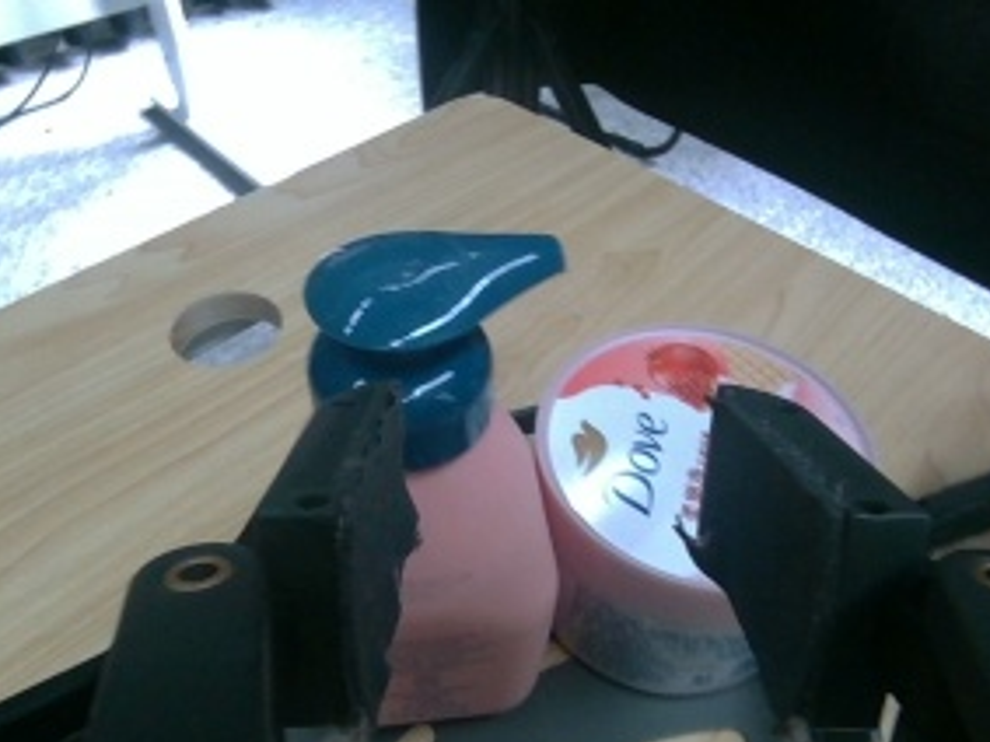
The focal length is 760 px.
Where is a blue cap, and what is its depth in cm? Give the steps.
Position in the image: (407, 288)
Endpoints: (312, 272), (492, 358)
Size in the image = √((492 - 312)² + (358 - 272)²) = 199 px
True size ≈ 3.8 cm
Distance from the camera = focal length × true size / size in the image = 760 × 3.8 / 199 = 14.5 cm
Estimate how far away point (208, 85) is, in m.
1.789
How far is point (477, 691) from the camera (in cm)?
20.7
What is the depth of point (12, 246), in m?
1.374
